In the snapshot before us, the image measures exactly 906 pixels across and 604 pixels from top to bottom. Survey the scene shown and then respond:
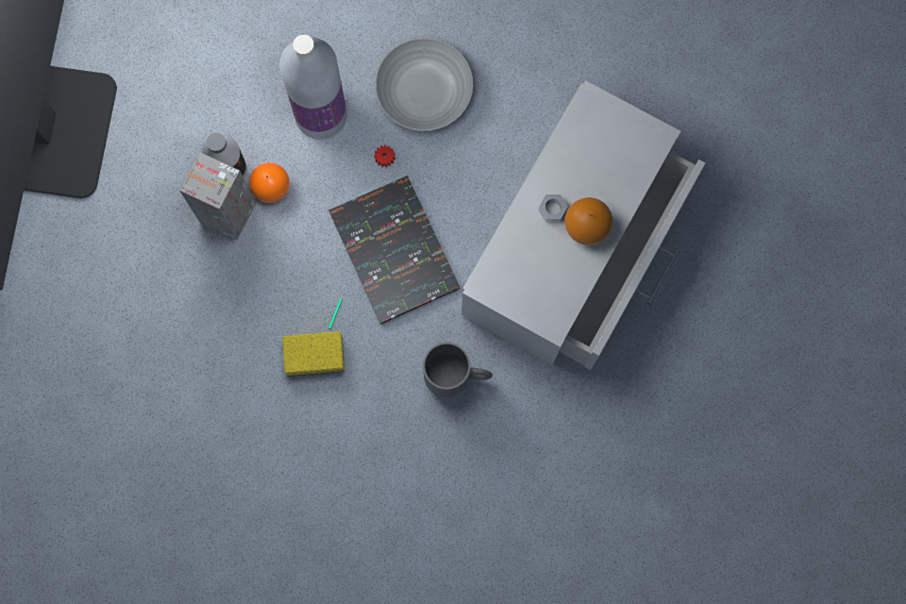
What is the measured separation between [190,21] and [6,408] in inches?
28.28

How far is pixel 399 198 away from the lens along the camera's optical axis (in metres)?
2.367

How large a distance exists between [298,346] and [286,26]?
563 mm

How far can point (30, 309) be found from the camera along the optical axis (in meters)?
2.339

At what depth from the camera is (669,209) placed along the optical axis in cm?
225.1

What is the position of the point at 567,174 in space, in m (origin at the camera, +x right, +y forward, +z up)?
(0.178, 2.219, 0.198)

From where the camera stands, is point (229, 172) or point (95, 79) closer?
point (229, 172)

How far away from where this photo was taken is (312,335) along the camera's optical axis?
230.0 centimetres

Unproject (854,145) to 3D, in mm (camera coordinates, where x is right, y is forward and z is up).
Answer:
(675, 2406, 263)

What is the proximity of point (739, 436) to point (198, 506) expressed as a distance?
87.3 centimetres

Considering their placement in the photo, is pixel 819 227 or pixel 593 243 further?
pixel 819 227

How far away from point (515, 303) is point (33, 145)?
863 mm

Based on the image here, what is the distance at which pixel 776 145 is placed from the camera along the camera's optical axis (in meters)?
2.405

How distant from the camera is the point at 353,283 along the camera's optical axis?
2.351 meters

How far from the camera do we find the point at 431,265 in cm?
234.4

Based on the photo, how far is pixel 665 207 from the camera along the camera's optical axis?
2364 millimetres
